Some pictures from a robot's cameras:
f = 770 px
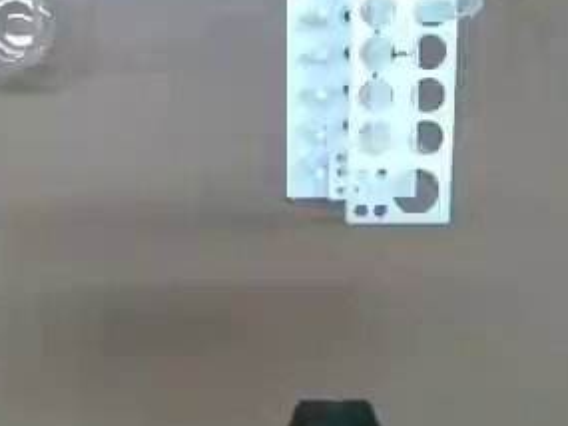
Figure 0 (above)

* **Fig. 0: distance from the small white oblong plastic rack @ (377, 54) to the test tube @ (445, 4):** 5.2cm
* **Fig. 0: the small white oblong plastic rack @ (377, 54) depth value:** 50.9cm
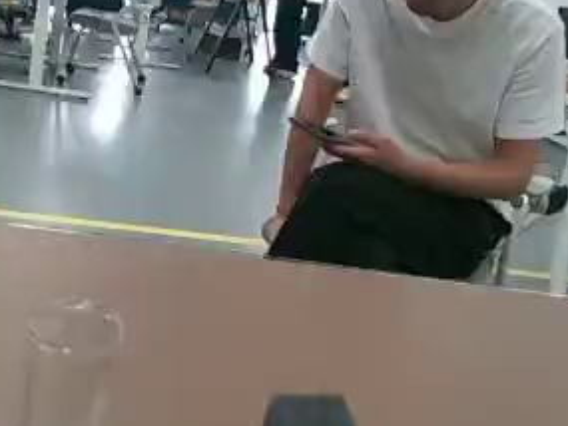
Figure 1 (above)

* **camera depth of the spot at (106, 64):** 538.5cm
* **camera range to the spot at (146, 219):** 280.9cm
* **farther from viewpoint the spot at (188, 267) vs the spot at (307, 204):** the spot at (307, 204)
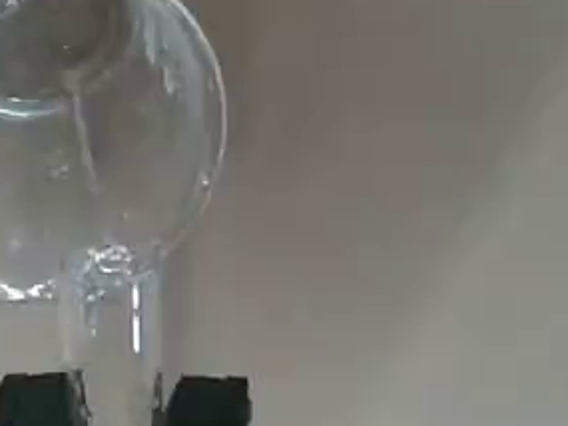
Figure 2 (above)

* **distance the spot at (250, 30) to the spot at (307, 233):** 8.1cm
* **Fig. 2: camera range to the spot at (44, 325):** 27.5cm
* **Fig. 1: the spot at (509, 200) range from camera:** 150.4cm
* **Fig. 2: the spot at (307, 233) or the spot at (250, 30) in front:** the spot at (250, 30)
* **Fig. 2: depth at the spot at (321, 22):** 25.1cm
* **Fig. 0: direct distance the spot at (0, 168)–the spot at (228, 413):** 27.5cm
